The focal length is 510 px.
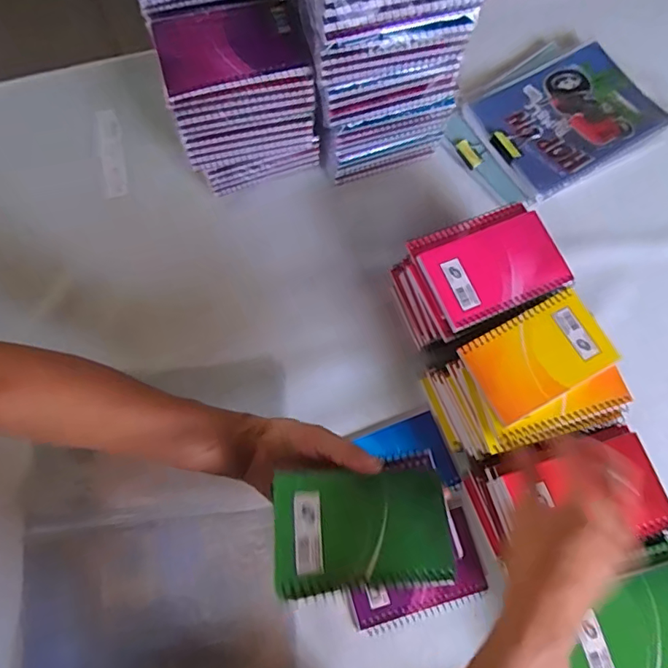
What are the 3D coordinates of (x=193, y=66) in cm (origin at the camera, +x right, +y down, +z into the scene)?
(-12.4, -23.7, 44.9)

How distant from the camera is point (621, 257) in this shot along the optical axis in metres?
0.614

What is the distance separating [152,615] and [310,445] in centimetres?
25.0

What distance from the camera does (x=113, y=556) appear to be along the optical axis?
49.6 cm

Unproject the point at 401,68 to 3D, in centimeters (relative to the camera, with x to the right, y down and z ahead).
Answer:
(6.1, -23.9, 45.5)

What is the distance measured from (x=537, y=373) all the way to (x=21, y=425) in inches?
16.59

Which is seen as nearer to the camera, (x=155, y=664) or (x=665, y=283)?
(x=155, y=664)

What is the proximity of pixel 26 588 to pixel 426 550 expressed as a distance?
15.11 inches

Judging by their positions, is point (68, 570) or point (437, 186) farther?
point (437, 186)

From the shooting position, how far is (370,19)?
0.396 meters

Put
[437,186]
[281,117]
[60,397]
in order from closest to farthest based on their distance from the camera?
[60,397] < [281,117] < [437,186]

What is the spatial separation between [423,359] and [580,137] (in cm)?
35.5

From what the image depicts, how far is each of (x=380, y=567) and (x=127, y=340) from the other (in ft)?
1.202

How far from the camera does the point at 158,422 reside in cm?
39.6

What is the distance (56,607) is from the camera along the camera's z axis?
1.566 feet

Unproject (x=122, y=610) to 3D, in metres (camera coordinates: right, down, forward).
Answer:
(-0.201, 0.263, 0.483)

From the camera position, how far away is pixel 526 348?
0.465 m

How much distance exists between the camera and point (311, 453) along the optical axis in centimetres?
39.5

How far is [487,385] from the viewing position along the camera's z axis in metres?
0.457

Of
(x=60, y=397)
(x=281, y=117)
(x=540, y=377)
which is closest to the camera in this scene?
(x=60, y=397)

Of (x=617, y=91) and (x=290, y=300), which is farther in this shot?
(x=617, y=91)

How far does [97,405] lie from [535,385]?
367 millimetres

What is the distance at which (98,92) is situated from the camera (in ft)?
2.279
